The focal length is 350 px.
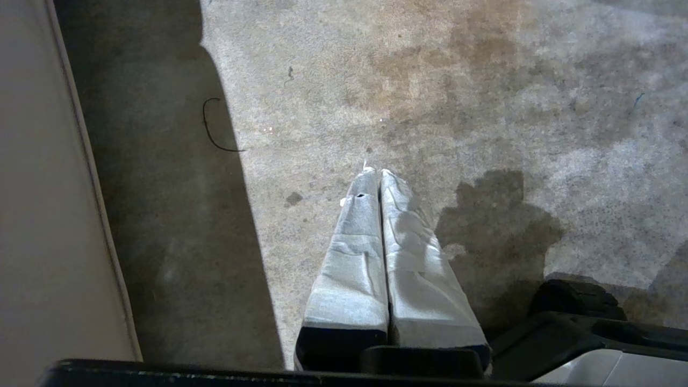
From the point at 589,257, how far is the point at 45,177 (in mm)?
710

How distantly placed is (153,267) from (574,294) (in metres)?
0.625

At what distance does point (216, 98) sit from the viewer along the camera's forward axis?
52.9cm

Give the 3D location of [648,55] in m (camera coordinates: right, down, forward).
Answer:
(0.454, -0.213, 0.513)

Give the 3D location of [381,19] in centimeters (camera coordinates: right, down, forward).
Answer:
(5.6, -26.6, 51.4)

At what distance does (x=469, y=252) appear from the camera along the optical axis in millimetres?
544

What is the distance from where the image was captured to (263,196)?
1.776 feet

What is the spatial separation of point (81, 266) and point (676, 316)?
0.827 metres

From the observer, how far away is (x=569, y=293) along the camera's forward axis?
0.480m

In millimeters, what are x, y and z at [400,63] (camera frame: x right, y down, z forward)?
(85, -202, 519)

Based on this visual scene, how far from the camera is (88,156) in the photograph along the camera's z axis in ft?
1.261

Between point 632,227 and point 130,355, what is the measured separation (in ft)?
2.382

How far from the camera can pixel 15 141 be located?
299 mm

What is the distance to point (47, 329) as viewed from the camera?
0.295m

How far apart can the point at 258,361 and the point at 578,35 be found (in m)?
0.706

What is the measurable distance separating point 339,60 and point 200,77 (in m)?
0.213

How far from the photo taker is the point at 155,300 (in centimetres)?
55.8

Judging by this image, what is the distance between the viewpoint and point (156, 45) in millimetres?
523
